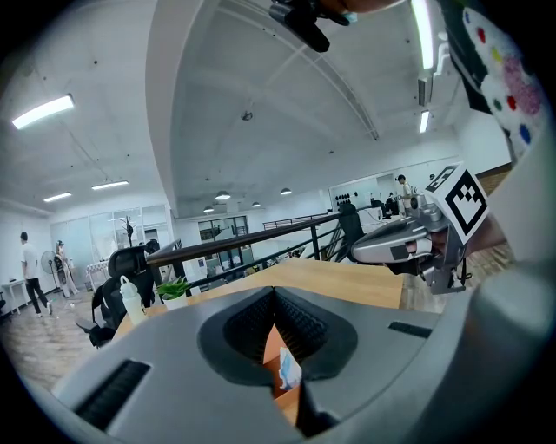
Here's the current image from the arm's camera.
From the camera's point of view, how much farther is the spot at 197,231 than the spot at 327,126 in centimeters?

243 centimetres

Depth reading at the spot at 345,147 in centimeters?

470 centimetres

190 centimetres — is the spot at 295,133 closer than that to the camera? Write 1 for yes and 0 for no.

0

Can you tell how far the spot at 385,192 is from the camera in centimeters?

478 centimetres

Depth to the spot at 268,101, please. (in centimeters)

218 centimetres

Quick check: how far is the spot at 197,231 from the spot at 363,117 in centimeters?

767 centimetres

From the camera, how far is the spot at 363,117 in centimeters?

270 centimetres

